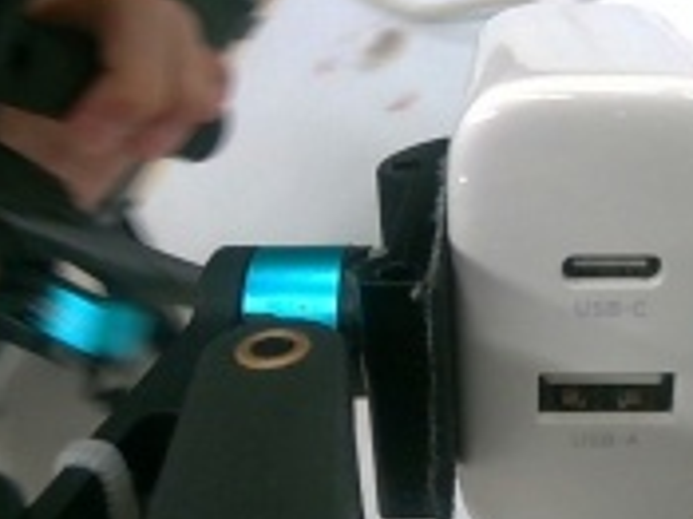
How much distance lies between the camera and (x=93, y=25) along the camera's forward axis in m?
0.244

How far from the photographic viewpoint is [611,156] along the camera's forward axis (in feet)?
0.259

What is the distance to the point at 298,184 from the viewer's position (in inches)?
17.24

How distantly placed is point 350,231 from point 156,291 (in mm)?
220

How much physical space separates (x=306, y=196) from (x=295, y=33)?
0.155m

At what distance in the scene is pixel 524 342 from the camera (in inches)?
3.50

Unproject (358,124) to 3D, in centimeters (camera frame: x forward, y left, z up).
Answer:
(41.9, -0.7, 6.4)

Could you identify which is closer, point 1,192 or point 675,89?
point 675,89

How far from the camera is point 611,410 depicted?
8.9 centimetres

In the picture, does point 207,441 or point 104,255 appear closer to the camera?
point 207,441

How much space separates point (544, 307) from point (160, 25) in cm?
19.1

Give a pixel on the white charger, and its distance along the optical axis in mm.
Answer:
(615,303), 84 mm

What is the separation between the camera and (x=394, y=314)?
0.270ft

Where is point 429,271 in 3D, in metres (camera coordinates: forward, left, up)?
(0.084, -0.008, -0.001)

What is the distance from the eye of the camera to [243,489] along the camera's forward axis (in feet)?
0.197

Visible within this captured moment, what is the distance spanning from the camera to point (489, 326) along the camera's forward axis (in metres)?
0.090

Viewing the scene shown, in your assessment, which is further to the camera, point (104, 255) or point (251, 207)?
point (251, 207)
